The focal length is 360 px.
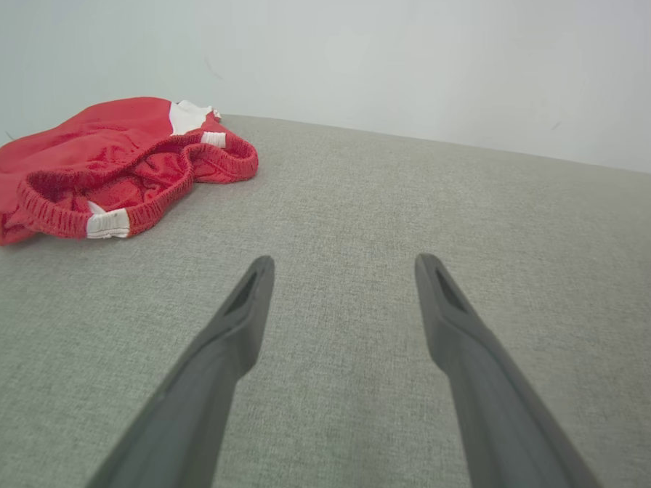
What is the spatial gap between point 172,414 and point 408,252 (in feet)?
0.656

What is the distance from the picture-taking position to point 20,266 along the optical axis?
231mm

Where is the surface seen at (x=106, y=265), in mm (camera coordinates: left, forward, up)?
(139, 229, -14)

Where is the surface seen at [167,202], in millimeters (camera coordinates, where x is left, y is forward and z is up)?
(116, 266, 30)

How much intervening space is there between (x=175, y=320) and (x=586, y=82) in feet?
2.117

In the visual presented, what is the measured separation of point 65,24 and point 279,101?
1.225 feet

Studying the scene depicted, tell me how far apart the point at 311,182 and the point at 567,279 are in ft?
0.681

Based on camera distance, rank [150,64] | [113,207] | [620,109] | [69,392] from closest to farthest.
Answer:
1. [69,392]
2. [113,207]
3. [620,109]
4. [150,64]

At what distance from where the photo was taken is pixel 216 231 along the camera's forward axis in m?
0.254

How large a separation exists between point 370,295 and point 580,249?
16.9 centimetres

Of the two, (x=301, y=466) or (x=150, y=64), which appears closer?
(x=301, y=466)

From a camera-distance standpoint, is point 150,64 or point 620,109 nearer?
point 620,109

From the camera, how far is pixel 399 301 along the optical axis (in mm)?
209

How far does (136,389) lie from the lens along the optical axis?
171mm

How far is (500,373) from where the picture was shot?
67 millimetres

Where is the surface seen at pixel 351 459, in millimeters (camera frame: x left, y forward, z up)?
(-12, 151, -95)

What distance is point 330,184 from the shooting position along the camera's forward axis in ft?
1.009

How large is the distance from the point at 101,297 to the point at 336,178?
0.200 m

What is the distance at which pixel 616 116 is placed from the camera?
20.97 inches

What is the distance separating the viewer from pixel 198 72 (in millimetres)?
601

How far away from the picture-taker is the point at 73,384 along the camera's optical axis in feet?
0.567

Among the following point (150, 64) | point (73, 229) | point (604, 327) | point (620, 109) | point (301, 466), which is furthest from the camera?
point (150, 64)

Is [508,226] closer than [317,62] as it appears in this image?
Yes
